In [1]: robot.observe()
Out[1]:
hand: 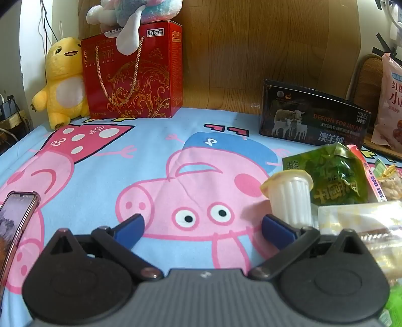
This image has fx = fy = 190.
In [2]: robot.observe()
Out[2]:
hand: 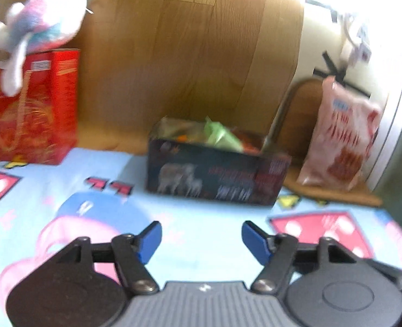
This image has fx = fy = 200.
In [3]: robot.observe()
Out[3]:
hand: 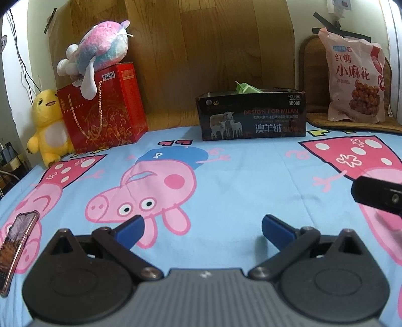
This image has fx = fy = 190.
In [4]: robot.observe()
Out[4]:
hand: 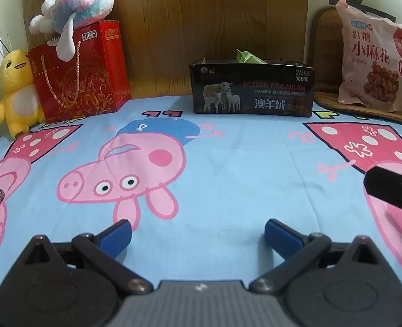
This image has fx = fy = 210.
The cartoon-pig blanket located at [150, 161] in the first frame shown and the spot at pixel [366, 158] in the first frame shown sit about 15 inches from each other.
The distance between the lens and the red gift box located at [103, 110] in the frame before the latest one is 15 inches.
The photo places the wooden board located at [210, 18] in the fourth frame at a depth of 15 inches.
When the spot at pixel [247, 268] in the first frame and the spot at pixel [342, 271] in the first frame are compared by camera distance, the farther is the spot at pixel [247, 268] in the first frame.
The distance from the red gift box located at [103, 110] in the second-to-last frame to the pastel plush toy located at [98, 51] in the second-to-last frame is 6 inches.
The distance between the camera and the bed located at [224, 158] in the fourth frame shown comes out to 9 inches.
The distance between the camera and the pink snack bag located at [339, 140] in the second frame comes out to 14 inches.
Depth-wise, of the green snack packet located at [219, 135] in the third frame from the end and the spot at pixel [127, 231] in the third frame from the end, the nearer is the spot at pixel [127, 231] in the third frame from the end.
